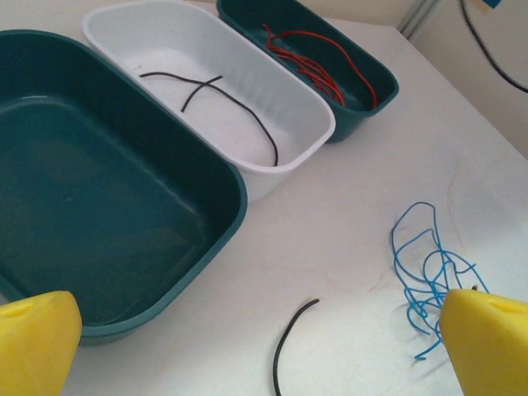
**Question:** Vertically in the frame, which direction is the white tray at pixel (x=153, y=35) from the larger dark teal plastic tub at pixel (x=92, y=198): down or up?
**Answer:** up

**Question:** Which way does the white tray at pixel (x=153, y=35) need to move, left or right, to be horizontally centred in the photo?
**Answer:** right

**Question:** quick check: the larger dark teal plastic tub at pixel (x=92, y=198) to the left of gripper?
**Answer:** Yep.

